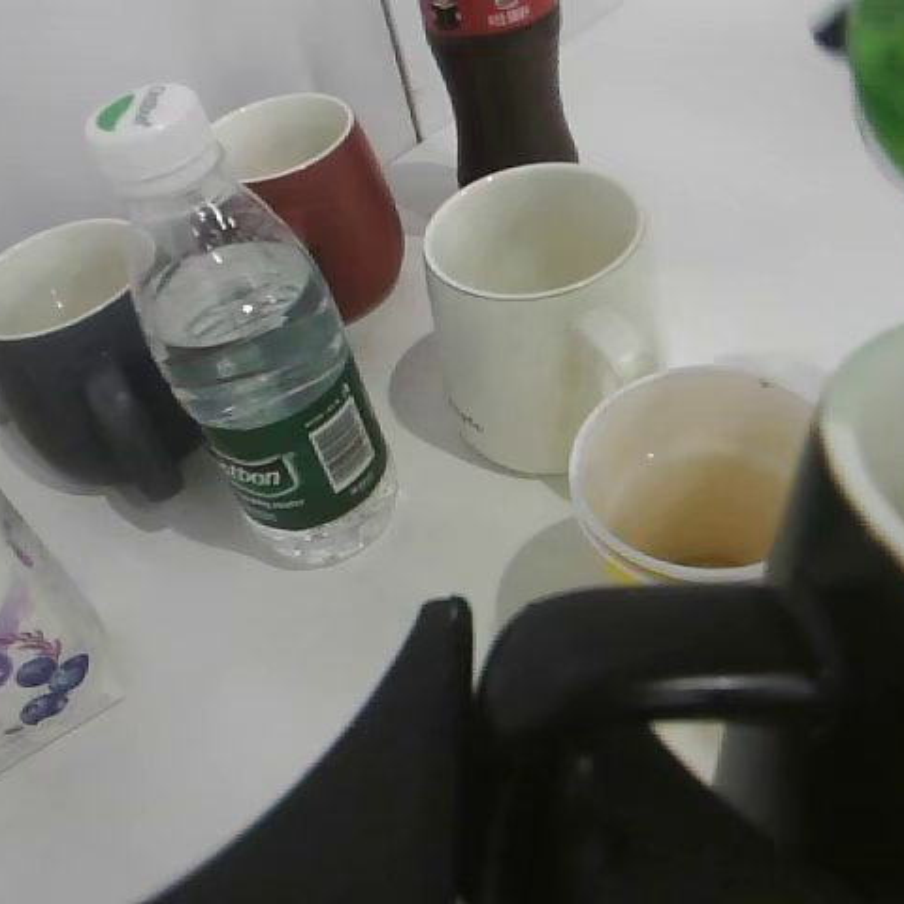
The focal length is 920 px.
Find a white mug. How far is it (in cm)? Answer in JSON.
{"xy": [539, 311], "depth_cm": 30.2}
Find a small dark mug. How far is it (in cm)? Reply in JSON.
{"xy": [59, 349], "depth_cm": 34.0}
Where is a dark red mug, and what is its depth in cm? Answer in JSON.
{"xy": [313, 189], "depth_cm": 40.3}
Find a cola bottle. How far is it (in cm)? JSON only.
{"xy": [498, 76], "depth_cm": 40.7}
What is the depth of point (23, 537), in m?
0.294
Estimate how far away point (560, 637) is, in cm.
8.8
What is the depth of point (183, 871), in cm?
27.8
